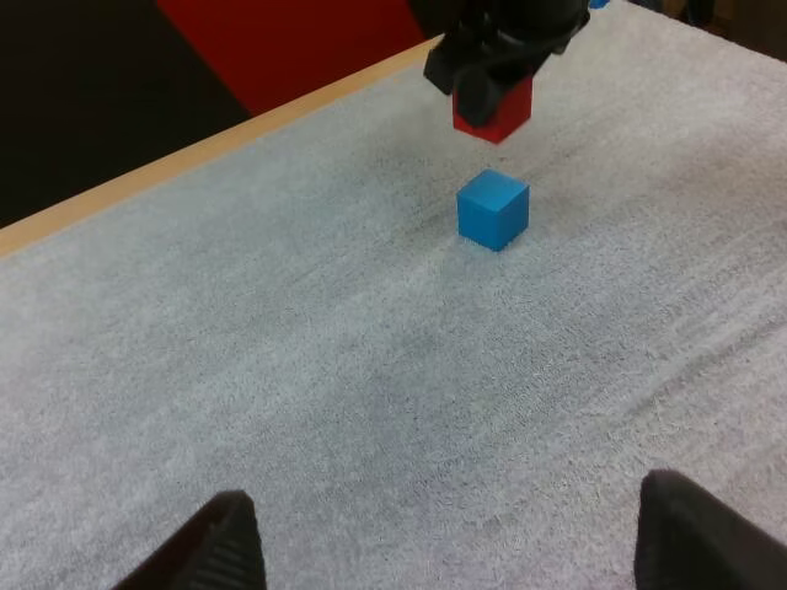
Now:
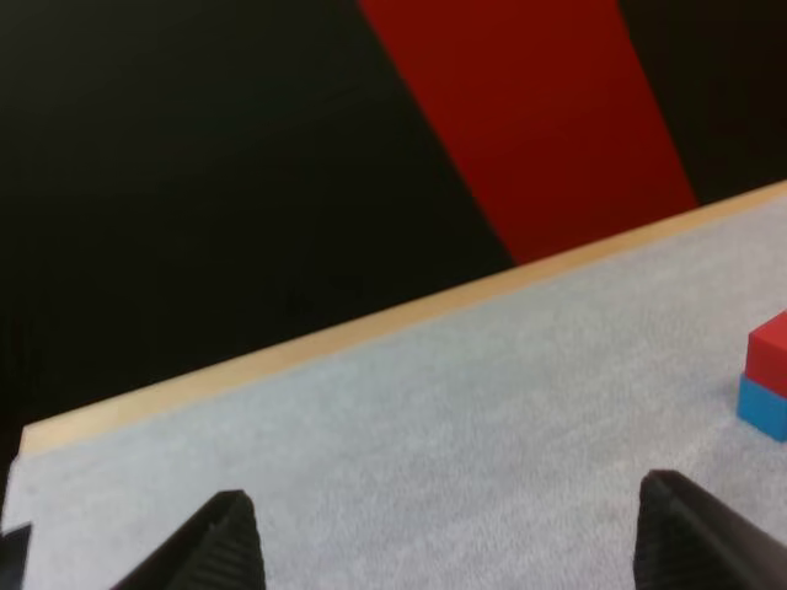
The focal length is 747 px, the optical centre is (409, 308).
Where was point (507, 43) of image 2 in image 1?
out of view
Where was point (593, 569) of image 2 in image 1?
[337, 396]
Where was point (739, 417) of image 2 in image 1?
[461, 235]
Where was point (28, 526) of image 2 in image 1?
out of view
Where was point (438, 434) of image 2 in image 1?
[174, 300]
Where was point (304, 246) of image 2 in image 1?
[6, 128]
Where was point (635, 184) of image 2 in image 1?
[365, 31]
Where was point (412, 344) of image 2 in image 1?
[137, 214]
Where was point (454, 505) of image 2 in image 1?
[197, 366]
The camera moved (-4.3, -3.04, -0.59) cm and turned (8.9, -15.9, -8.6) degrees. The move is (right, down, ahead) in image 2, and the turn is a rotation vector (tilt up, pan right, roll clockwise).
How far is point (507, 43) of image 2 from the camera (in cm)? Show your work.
In image 1: out of view, so can't triangulate
Depth by eye ≈ 97.3 cm
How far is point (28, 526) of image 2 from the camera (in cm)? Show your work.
In image 1: out of view, so can't triangulate
Depth by eye ≈ 59.8 cm
